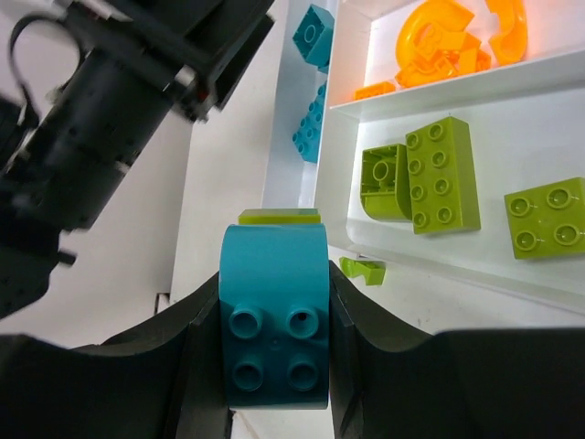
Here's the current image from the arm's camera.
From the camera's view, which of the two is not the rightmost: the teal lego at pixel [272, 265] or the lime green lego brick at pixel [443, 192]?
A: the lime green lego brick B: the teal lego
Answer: B
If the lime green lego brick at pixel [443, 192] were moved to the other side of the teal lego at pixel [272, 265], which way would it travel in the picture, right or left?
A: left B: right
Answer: A
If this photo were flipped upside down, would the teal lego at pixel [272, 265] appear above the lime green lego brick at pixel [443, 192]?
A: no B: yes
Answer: B
